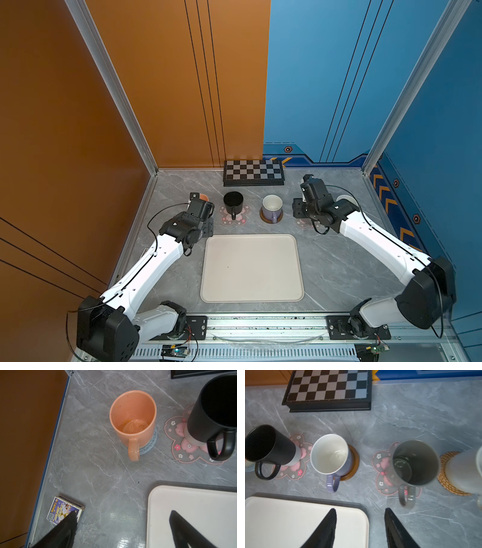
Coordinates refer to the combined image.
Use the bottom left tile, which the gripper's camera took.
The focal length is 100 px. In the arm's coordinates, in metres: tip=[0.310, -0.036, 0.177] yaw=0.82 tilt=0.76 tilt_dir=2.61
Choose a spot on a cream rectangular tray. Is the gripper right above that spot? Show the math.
Cream rectangular tray: pixel (217, 503)
Going straight down, the gripper lands at: (135, 500)
Error right in the picture ~ 0.169 m
Error up in the picture ~ -0.004 m
Picture right, in the arm's axes = (cos(yaw), sin(yaw)) = (cos(0.82), sin(0.82)) = (0.682, 0.731)
Picture up, in the arm's axes = (-sin(yaw), cos(yaw)) = (-0.731, 0.682)
Move = error right * picture right + error up * picture up = 0.169 * (0.682, 0.731) + (-0.004) * (-0.731, 0.682) = (0.118, 0.121) m
Goal = tip + move = (0.310, -0.036) + (0.118, 0.121) = (0.428, 0.085) m
Distance to move = sqrt(0.118**2 + 0.121**2) = 0.169 m
Lined up (within 0.02 m)? 0.169 >= 0.02, so no
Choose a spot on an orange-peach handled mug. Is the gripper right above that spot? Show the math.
Orange-peach handled mug: pixel (133, 421)
Going straight down, the gripper lands at: (135, 500)
Error right in the picture ~ 0.002 m
Error up in the picture ~ 0.192 m
Picture right, in the arm's axes = (cos(yaw), sin(yaw)) = (cos(0.82), sin(0.82)) = (0.682, 0.731)
Picture up, in the arm's axes = (-sin(yaw), cos(yaw)) = (-0.731, 0.682)
Move = error right * picture right + error up * picture up = 0.002 * (0.682, 0.731) + 0.192 * (-0.731, 0.682) = (-0.139, 0.132) m
Goal = tip + move = (0.310, -0.036) + (-0.139, 0.132) = (0.171, 0.096) m
Distance to move = sqrt((-0.139)**2 + 0.132**2) = 0.192 m
Lined up (within 0.02 m)? 0.192 >= 0.02, so no
